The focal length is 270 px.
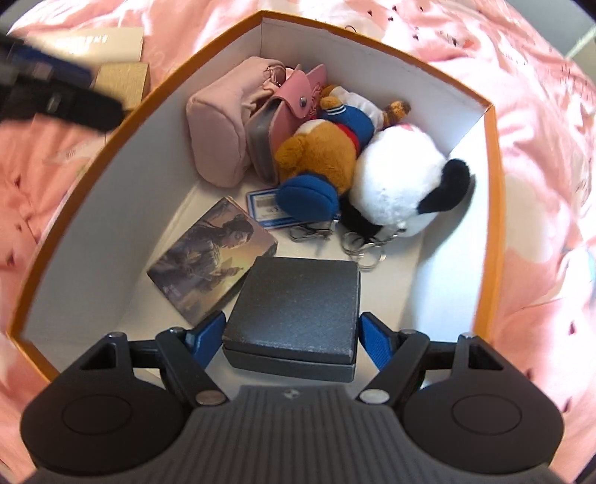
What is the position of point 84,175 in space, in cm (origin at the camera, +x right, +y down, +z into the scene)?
(-10.7, -3.8, 11.0)

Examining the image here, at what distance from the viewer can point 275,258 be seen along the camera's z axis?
162 millimetres

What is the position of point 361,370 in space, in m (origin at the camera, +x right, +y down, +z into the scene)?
(0.054, 0.094, 0.200)

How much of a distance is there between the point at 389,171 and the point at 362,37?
0.378 feet

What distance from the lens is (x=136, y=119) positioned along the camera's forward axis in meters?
0.128

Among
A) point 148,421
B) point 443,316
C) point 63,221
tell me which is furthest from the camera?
point 443,316

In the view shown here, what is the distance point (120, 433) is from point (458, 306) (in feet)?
0.537

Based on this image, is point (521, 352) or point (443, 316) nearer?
point (443, 316)

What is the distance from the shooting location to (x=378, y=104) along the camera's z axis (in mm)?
221

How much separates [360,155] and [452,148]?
10.2 centimetres

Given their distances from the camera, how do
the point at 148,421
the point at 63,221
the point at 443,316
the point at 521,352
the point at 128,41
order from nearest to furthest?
the point at 148,421
the point at 63,221
the point at 443,316
the point at 521,352
the point at 128,41

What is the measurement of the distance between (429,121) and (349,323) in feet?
0.654

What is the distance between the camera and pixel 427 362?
0.261 feet

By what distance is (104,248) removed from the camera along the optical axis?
0.489 feet

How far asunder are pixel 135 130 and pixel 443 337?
0.215 meters

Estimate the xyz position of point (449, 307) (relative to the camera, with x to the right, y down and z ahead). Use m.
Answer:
(0.095, 0.035, 0.149)

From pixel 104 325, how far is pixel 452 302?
0.242 m

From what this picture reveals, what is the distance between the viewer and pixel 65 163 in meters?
0.220

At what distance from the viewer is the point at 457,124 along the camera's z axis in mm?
200

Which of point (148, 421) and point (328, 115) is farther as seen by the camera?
point (328, 115)

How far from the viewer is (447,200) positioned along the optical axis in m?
0.170

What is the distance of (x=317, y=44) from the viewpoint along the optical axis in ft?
0.619

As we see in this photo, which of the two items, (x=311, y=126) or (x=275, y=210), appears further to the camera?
(x=275, y=210)
